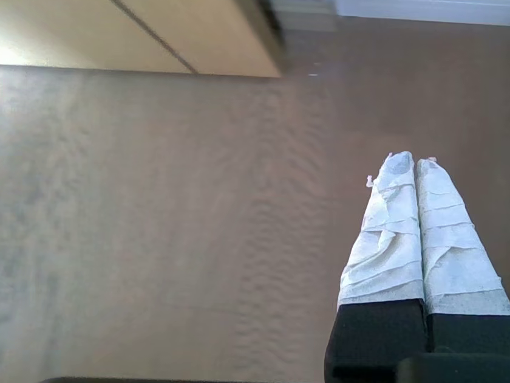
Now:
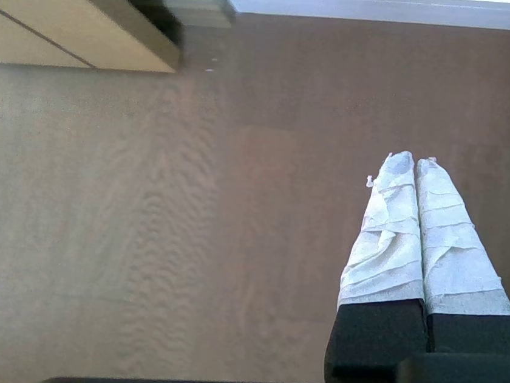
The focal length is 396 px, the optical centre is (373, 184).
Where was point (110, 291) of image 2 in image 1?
[222, 302]
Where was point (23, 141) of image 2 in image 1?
[125, 149]
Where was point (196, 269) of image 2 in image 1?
[310, 278]
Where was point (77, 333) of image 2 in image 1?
[190, 345]
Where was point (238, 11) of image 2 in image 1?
[341, 14]
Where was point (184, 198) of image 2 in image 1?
[294, 206]
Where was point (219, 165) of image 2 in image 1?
[329, 172]
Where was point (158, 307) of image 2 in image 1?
[273, 318]
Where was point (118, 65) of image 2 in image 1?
[223, 71]
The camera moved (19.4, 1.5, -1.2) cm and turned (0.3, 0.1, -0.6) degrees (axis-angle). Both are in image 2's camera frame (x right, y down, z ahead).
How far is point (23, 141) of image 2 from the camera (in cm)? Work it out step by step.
In image 1: (125, 149)
Lens distortion: too large to triangulate
Depth by eye: about 71.7 cm
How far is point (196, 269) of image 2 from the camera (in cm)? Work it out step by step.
In image 1: (310, 278)
Lens distortion: small
With the camera's turn undone = (310, 278) rotated by (-0.3, -0.1, 0.6) degrees = (308, 280)
Disparity in x = 308 - 196 = 112 px
Pixels from centre = 308 - 373 = -65 px
Depth = (focal length * move right - pixels from centre * move ahead) / disparity = (396 * 19.4 - (-65) * (-1.2)) / 112 = (7682.4 - 78) / 112 = 7604.4 / 112 = 67.9 cm
